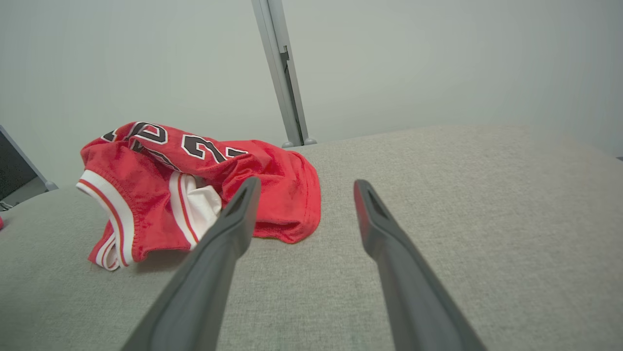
Query: i need the depth for the point at (78, 217)
[inches] Return JSON.
Result: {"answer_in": 13.5}
Query: depth of the point at (347, 58)
[inches] Return JSON.
Result: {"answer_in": 23.1}
Query: depth of the garment @ (194, 180)
[inches] Return JSON.
Result: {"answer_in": 10.1}
Query: Which sits further from the lens, the point at (375, 166) or the point at (392, 107)? Return JSON.
Result: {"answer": "point at (392, 107)"}
Query: Where along the depth axis is the point at (413, 134), counting from the camera (inches)? Return JSON.
Result: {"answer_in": 15.0}
Query: Is the point at (444, 39) out past 40 inches from the camera? Return JSON.
Result: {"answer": false}
Query: What is the direct line distance between the point at (78, 217) and the garment @ (194, 180) (inches)? Return JSON.
Result: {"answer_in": 9.8}
